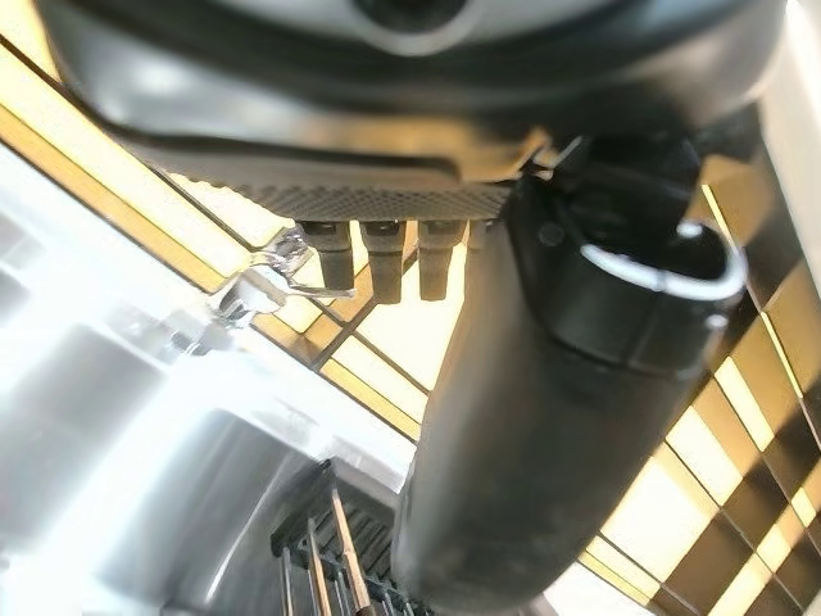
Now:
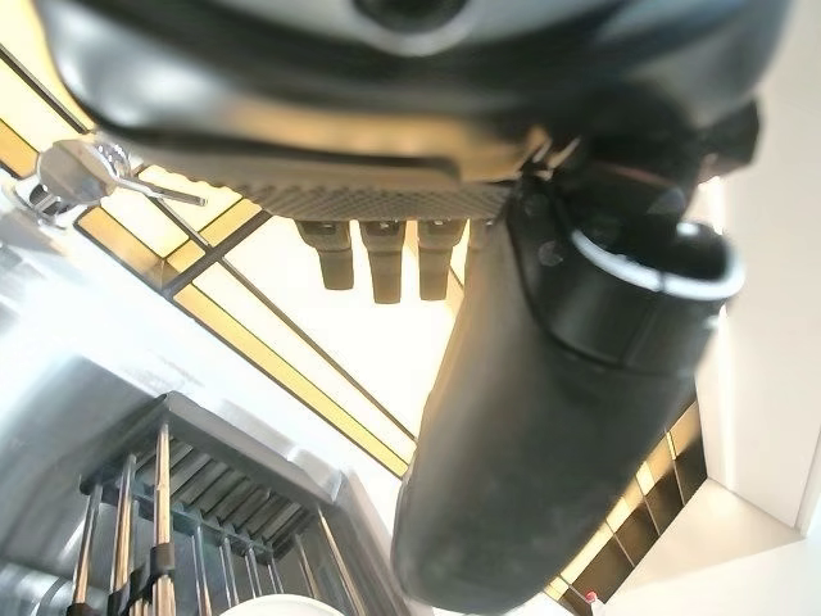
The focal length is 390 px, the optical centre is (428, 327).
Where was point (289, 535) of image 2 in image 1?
hidden
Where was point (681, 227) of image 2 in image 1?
on the gripper
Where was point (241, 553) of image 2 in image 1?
[404, 611]
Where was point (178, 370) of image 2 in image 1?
[336, 437]
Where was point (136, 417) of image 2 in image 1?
[309, 482]
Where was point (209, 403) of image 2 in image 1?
[362, 465]
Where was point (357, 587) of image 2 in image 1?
out of view
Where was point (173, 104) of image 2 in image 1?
on the gripper
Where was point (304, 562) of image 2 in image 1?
out of view
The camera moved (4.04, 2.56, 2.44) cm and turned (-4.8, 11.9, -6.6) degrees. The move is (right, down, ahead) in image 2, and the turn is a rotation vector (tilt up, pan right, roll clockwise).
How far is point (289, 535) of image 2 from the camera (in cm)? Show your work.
Same point in image 1: hidden, so can't triangulate
Depth by eye ≈ 42.6 cm
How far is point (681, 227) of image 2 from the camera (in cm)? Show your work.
Same point in image 1: it moves with the camera, so can't triangulate
Depth by eye ≈ 5.1 cm
